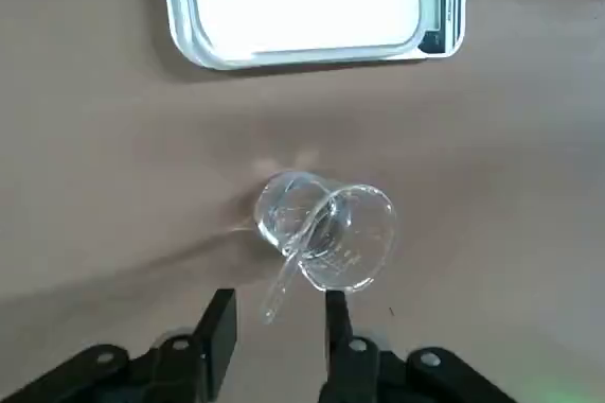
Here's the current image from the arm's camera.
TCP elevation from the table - 0.107 m
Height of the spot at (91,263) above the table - 0.000 m
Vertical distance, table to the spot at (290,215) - 0.020 m
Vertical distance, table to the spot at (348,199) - 0.032 m
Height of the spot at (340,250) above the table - 0.039 m
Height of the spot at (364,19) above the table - 0.035 m
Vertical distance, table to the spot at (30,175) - 0.000 m
